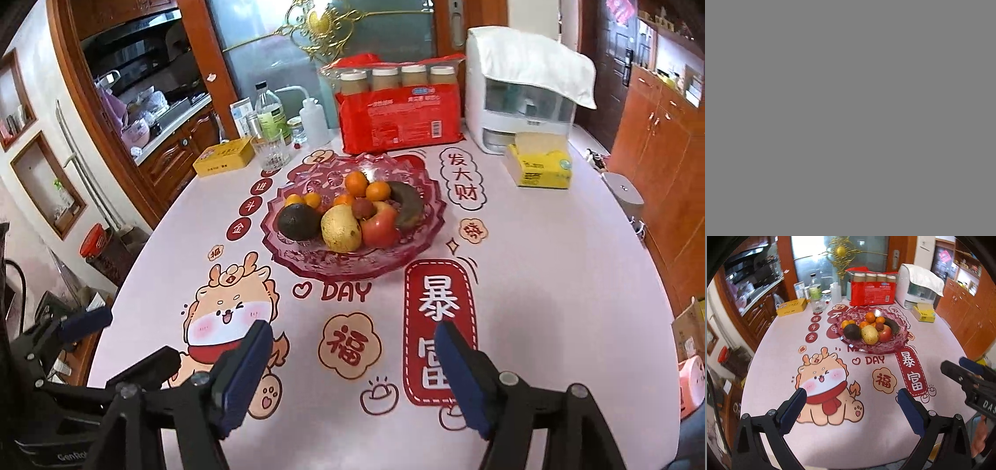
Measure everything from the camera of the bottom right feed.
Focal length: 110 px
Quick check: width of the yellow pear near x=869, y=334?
59 mm.

